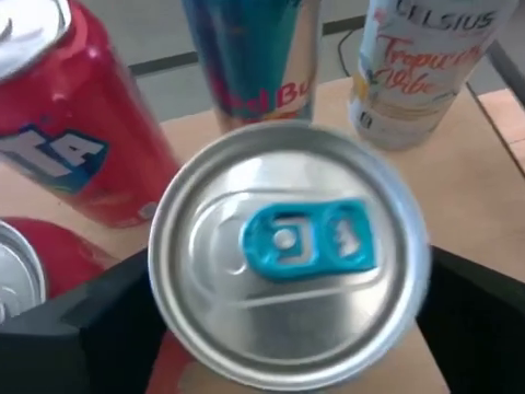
Operator: If the photo is rotated 180 degrees, on which side of the Red Bull does the Celsius appear, left or right? Return JSON.
Robot: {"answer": "left"}
Operator: Which should a helper touch first if told to work through the objects from right to left in this photo, the Celsius or the Red Bull? Return JSON.
Robot: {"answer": "the Celsius"}
